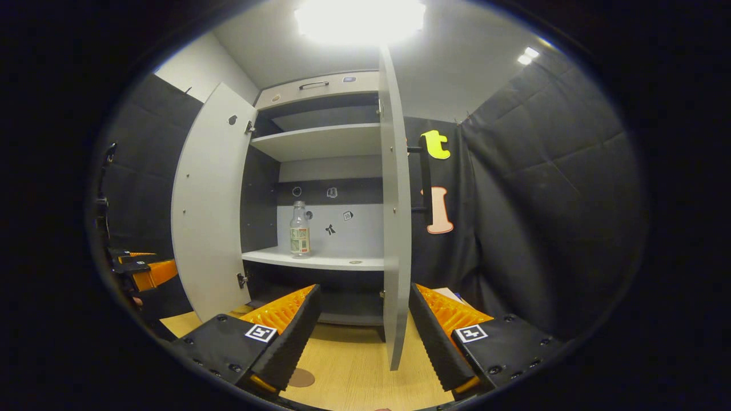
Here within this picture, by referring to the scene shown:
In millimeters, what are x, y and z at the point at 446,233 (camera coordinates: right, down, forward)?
(470, 157, 967)

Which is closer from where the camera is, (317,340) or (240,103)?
(240,103)

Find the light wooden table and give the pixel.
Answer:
[354, 365]

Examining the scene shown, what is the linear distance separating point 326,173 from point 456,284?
3.345 ft

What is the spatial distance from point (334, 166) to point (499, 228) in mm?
902

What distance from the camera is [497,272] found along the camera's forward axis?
28.96 inches

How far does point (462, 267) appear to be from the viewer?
3.096 ft

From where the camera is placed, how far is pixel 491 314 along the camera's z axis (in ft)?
2.19

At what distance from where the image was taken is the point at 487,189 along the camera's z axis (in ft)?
2.90

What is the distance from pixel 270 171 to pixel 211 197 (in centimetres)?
34.8

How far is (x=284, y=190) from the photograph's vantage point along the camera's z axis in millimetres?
746

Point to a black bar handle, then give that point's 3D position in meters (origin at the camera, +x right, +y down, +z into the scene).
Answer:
(425,170), at (0.089, -0.065, 0.255)

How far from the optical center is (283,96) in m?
0.50

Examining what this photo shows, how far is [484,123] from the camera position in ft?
2.77

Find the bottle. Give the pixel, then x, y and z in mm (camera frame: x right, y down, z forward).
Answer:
[299, 229], at (-199, 69, 524)

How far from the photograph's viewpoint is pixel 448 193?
40.24 inches

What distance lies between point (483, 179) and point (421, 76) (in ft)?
4.16

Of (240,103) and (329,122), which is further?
(329,122)

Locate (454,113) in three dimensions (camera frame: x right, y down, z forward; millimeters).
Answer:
(736, -893, 1170)

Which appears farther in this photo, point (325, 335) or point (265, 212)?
point (265, 212)

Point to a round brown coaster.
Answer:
(301,377)
